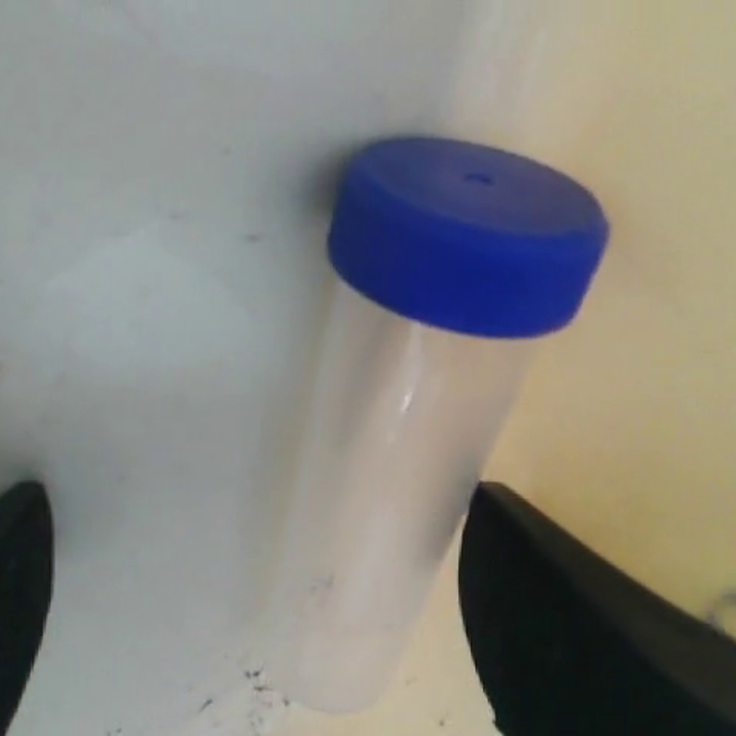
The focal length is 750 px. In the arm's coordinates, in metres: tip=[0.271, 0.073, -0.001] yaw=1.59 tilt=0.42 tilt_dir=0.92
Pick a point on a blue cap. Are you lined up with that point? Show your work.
Blue cap: pixel (468, 232)
Where the gripper would land: (244, 516)
Offset right in the image ≈ 0.019 m
Offset up in the image ≈ 0.057 m
Image right, in the arm's axes = (cos(yaw), sin(yaw)) = (cos(1.59), sin(1.59)) = (-0.019, 1.000)
Image up, in the arm's axes = (-sin(yaw), cos(yaw)) = (-1.000, -0.019)
Move = offset right × image right + offset up × image up = 0.019 × (-0.019, 1.000) + 0.057 × (-1.000, -0.019) = (-0.057, 0.018) m
New position = tip + move = (0.271, 0.073) + (-0.057, 0.018) = (0.214, 0.091) m
Length of the move = √((-0.057)² + 0.018²) = 0.060 m
Lined up (within 0.02 m)? 0.060 ≥ 0.02, so no
